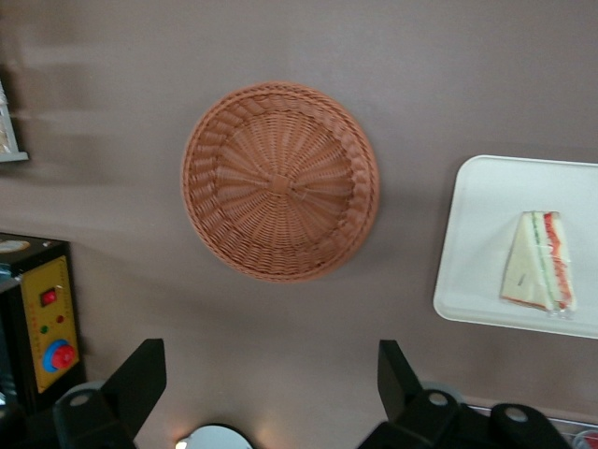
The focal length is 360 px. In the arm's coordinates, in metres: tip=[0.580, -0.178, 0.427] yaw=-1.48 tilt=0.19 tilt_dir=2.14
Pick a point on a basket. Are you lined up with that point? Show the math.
Basket: at (281, 186)
Where the gripper would land: (335, 197)
Error right in the picture ~ -0.084 m
Error up in the picture ~ 0.016 m
Picture right, in the arm's axes = (cos(yaw), sin(yaw)) = (cos(-1.48), sin(-1.48)) = (0.091, -0.996)
Picture up, in the arm's axes = (-sin(yaw), cos(yaw)) = (0.996, 0.091)
Move = error right * picture right + error up * picture up = -0.084 * (0.091, -0.996) + 0.016 * (0.996, 0.091) = (0.008, 0.085) m
Goal = tip + move = (0.580, -0.178) + (0.008, 0.085) = (0.588, -0.093) m
Distance to move = sqrt(0.008**2 + 0.085**2) = 0.085 m
Lined up (within 0.02 m)? 0.085 >= 0.02, so no
